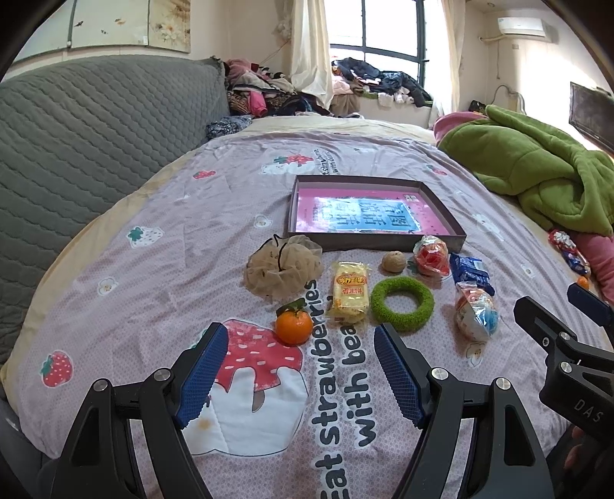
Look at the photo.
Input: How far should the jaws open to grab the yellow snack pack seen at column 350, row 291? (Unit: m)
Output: 0.040 metres
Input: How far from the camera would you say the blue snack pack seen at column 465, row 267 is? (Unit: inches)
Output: 10.9 inches
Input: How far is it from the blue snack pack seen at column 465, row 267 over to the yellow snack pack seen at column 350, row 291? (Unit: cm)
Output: 18.0 centimetres
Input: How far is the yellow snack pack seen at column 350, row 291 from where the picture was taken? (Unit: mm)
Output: 257 millimetres
